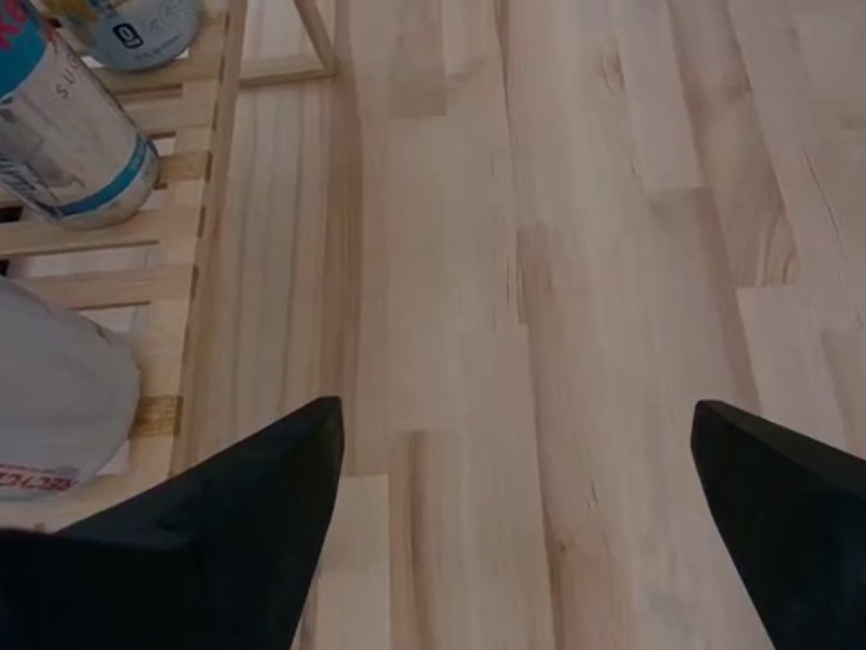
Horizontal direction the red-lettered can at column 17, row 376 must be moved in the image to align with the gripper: right.
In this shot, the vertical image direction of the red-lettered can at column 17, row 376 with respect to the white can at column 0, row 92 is down.
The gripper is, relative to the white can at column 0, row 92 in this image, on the right.
